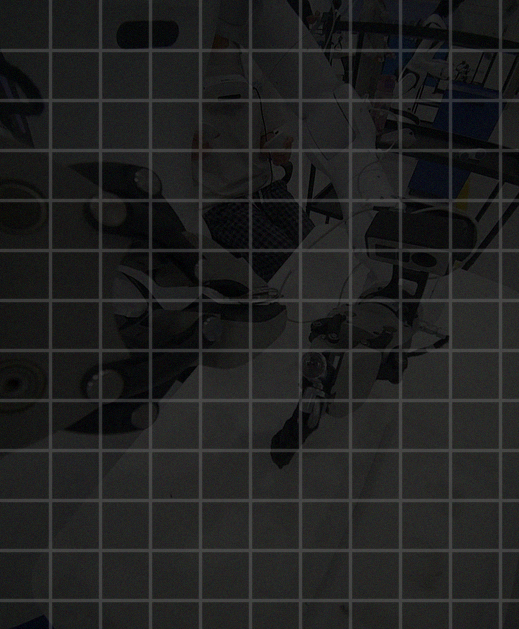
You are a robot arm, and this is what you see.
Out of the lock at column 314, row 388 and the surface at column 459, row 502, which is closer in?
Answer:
The lock at column 314, row 388, I think.
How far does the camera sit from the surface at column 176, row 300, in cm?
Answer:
I'd estimate 50.2 cm.
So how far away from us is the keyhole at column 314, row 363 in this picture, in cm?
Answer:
Maybe 15.9 cm.
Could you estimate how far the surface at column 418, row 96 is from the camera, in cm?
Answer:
I'd say 259.3 cm.
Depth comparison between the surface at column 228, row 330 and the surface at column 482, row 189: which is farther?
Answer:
Farther: the surface at column 482, row 189
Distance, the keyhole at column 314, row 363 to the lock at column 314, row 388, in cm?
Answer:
Straight line: 1.8 cm.
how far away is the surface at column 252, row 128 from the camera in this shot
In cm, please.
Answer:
I'd estimate 81.1 cm.
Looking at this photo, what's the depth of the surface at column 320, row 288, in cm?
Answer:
About 59.2 cm from the camera.
